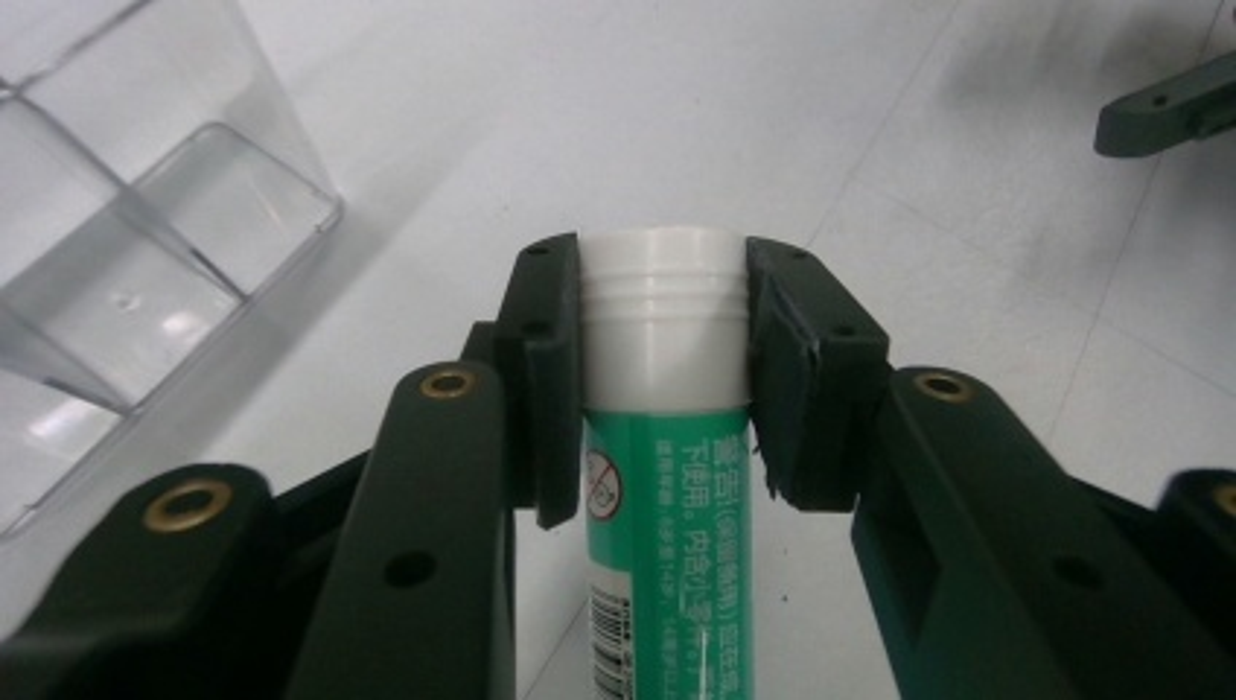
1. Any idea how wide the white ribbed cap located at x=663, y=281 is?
approx. 0.9 in
